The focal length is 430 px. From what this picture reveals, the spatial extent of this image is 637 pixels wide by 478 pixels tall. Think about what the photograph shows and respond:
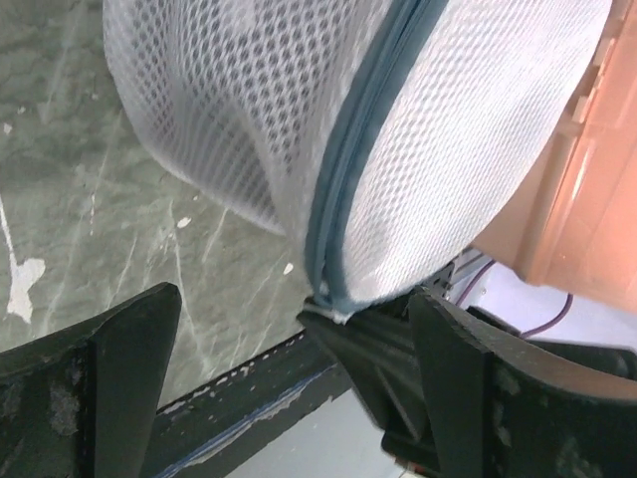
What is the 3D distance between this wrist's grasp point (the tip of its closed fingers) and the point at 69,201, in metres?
0.118

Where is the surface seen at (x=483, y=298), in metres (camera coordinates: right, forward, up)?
(0.294, 0.771, -0.106)

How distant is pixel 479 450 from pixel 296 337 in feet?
0.972

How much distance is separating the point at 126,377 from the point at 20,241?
0.117 metres

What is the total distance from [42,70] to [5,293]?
9.8 centimetres

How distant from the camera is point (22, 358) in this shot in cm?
8.1

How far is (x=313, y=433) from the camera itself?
0.471 metres

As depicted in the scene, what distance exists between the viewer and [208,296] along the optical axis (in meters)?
0.279

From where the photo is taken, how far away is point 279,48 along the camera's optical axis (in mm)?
108

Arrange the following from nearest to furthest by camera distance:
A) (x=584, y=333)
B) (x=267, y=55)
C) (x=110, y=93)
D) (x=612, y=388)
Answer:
(x=612, y=388) → (x=267, y=55) → (x=110, y=93) → (x=584, y=333)

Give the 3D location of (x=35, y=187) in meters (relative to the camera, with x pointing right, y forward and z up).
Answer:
(-0.121, 0.180, 0.022)

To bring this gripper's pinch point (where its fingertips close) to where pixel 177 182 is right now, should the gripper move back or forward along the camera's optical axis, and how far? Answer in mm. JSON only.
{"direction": "forward", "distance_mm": 80}

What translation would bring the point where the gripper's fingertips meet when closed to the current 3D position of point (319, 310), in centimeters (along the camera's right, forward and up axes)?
(0.9, 3.1, -1.1)

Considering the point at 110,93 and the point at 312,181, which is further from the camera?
the point at 110,93

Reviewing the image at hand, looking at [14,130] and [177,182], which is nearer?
[14,130]

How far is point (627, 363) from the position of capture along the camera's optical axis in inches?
6.28

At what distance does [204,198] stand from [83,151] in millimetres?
72

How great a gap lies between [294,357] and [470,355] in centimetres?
30.7

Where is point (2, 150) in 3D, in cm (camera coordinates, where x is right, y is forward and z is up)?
(-12.5, 16.6, 3.5)

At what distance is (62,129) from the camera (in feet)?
0.587

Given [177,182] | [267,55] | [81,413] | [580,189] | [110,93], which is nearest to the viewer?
[81,413]

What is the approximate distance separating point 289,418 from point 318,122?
371 millimetres

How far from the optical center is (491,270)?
2.372ft

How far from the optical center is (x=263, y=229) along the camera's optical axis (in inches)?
11.54

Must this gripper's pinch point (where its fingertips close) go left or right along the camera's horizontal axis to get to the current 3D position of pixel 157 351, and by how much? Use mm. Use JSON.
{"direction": "left", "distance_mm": 39}

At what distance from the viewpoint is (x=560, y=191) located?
407 millimetres

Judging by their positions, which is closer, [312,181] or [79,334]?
[79,334]
